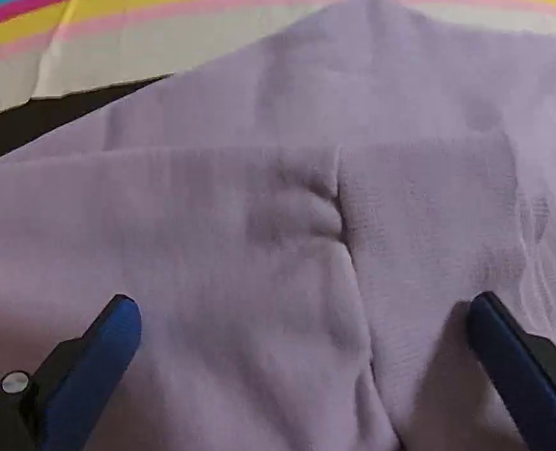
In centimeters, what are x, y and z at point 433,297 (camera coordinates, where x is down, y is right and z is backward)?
(2.3, 4.7, -11.3)

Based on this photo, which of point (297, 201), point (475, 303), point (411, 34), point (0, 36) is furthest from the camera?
point (0, 36)

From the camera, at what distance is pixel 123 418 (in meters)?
0.103

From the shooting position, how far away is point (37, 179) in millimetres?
145

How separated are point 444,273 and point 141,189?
0.106 meters

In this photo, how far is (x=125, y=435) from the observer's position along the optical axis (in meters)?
0.102

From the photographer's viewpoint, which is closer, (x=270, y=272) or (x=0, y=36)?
(x=270, y=272)

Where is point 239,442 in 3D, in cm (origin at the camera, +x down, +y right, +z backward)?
(6.3, -1.2, -10.2)

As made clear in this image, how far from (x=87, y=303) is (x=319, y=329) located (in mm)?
76

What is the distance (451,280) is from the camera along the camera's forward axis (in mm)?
114

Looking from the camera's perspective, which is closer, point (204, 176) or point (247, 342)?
point (247, 342)

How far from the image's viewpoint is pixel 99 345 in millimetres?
89

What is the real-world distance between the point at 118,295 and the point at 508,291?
119 millimetres

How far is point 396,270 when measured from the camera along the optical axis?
11.6 centimetres

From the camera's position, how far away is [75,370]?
78mm

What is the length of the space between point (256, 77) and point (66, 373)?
145 mm

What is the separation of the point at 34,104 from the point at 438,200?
0.214 meters

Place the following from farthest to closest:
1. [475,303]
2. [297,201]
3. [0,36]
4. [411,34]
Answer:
[0,36] > [411,34] > [297,201] > [475,303]

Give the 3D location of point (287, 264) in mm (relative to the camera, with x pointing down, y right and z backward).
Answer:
(12, 3, -119)

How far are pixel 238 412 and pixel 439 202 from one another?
93mm

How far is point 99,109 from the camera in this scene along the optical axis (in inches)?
6.60

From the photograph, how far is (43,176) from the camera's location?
0.476 ft

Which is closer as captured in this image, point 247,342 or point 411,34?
point 247,342
